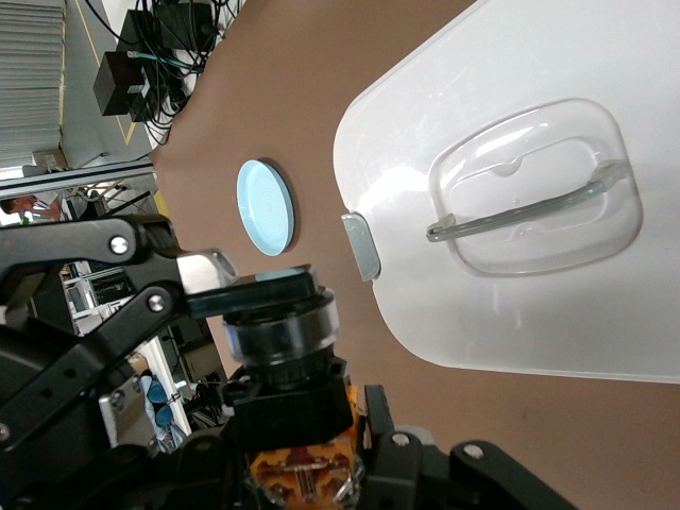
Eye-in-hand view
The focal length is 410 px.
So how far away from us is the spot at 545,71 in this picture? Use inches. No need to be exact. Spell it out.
nine inches
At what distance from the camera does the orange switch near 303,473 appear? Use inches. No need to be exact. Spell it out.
five inches
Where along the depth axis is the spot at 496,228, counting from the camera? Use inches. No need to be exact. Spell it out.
ten inches
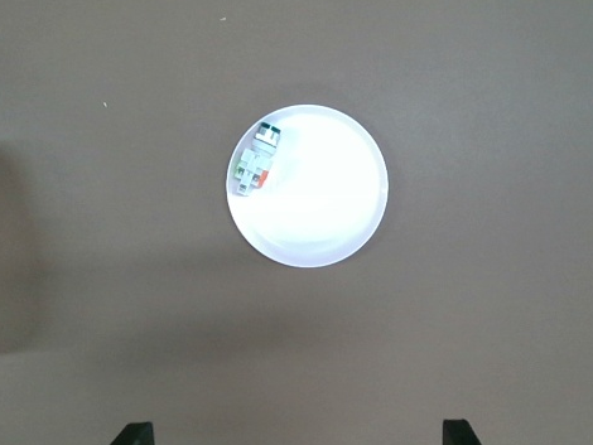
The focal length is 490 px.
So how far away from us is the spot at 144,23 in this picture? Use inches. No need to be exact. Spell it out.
twenty-three inches
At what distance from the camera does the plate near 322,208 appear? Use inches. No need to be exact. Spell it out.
twenty-three inches
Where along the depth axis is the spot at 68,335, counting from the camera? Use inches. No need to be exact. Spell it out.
twenty-four inches
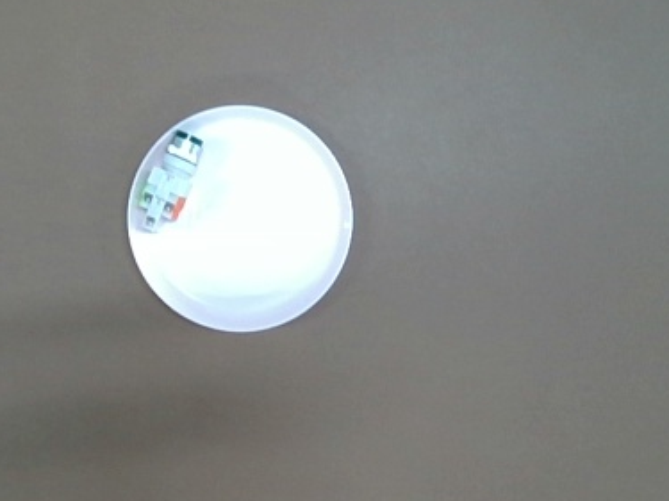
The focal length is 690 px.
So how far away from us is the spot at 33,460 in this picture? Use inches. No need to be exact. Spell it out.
twenty-three inches
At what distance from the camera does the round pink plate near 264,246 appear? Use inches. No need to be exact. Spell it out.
twenty-three inches
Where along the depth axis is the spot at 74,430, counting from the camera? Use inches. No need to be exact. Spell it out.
twenty-three inches
